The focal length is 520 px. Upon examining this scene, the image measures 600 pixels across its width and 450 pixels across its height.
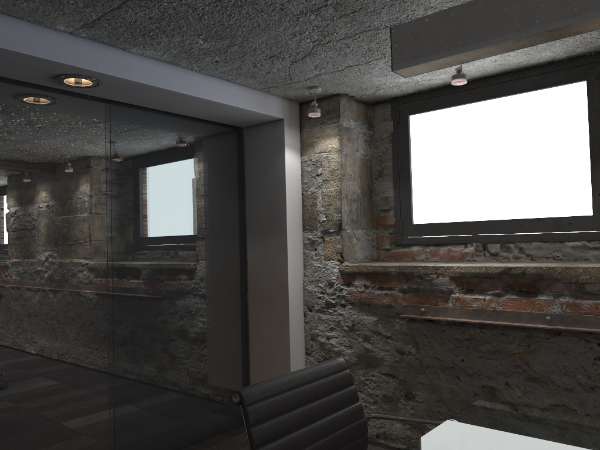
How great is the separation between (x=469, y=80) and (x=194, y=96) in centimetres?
161

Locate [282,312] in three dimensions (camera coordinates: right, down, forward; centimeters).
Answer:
(-11, 56, 334)

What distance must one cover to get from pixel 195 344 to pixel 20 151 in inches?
58.3

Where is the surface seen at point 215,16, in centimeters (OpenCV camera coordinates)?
(-35, -86, 214)

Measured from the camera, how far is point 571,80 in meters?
2.75

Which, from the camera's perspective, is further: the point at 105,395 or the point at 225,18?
the point at 105,395

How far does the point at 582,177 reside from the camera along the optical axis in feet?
8.98

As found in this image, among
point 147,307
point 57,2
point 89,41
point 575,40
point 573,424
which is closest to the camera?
point 573,424

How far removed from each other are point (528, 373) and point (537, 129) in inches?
52.0

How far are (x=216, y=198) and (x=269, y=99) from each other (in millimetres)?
721

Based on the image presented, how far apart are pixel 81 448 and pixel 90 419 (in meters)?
0.14

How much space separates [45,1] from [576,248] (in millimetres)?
2715

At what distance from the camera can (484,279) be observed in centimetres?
266

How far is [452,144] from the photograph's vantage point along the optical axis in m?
3.20

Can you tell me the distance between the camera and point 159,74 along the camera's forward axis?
262 cm

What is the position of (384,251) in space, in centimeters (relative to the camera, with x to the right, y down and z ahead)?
(57, 17, 347)

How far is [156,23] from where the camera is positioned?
7.18ft

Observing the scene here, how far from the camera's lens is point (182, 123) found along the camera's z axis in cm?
320

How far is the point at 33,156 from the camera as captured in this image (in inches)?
99.7

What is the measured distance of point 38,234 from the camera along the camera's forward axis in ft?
8.32

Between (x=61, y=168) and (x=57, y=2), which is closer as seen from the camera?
(x=57, y=2)

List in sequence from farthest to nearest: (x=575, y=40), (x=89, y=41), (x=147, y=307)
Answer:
(x=147, y=307)
(x=575, y=40)
(x=89, y=41)

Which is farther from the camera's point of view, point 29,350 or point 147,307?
point 147,307
